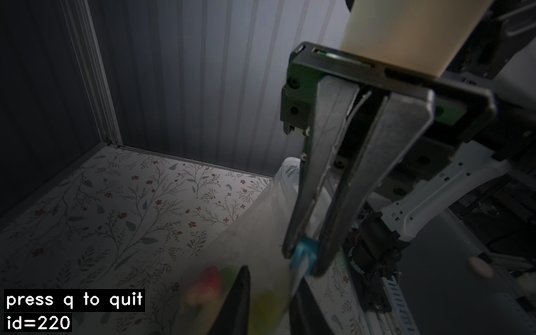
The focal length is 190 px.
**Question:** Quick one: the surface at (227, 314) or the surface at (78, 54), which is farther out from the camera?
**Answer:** The surface at (78, 54).

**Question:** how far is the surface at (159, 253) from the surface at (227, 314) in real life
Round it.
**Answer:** About 16 inches.

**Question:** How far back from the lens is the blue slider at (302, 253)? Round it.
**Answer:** About 3 inches.

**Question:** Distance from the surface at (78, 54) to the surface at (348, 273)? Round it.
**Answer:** About 33 inches.

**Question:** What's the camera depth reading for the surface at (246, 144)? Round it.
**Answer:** About 25 inches.

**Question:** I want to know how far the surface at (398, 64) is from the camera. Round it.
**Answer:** About 4 inches.

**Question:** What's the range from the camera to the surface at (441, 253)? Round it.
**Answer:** About 23 inches.

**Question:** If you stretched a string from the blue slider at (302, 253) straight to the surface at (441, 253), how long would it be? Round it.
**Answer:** About 30 inches.

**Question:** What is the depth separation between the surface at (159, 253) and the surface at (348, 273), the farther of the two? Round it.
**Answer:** About 3 inches.

